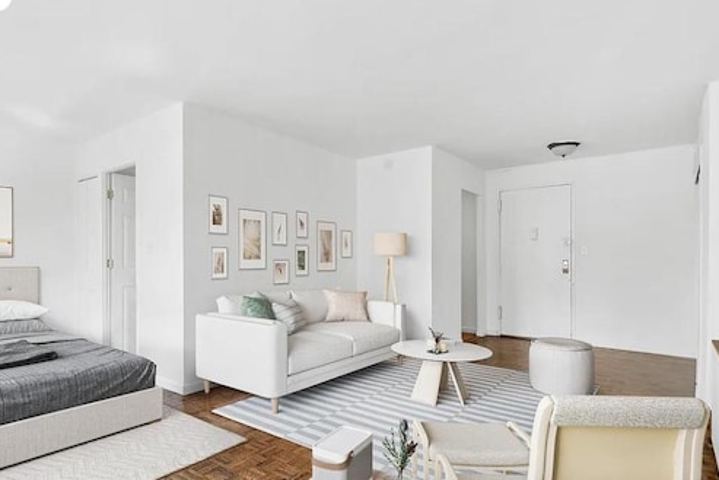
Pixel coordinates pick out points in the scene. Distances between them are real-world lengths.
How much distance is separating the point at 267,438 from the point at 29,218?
373 cm

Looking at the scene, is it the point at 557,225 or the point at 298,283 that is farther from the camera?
the point at 557,225

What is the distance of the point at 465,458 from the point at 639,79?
3.33 m

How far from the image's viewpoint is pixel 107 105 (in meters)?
3.83

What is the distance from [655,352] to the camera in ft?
19.0

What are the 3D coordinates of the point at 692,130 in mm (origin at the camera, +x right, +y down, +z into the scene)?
(3471, -1133, 5121)

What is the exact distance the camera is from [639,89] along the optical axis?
12.9 ft

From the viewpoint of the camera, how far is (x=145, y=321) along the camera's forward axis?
4.10m

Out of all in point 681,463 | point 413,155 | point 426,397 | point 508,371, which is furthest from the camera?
point 413,155

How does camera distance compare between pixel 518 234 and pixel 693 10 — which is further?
pixel 518 234

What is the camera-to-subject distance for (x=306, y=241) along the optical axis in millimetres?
5226

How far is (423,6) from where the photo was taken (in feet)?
8.29

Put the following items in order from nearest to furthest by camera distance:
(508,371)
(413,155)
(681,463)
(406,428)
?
(681,463) → (406,428) → (508,371) → (413,155)

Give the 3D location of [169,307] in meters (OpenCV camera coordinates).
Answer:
(-1.72, 0.61, 3.87)

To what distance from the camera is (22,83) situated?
3295 mm

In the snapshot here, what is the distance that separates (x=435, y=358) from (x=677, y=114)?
334 centimetres

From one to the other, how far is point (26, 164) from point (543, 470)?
5480mm

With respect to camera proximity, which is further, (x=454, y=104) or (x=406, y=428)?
(x=454, y=104)

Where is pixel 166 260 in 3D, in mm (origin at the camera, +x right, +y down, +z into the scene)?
(-1754, 187, 3901)

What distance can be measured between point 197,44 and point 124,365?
2.18 meters

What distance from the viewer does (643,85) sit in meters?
3.82

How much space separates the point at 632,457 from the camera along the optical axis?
1099 millimetres

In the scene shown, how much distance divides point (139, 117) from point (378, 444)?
364 centimetres
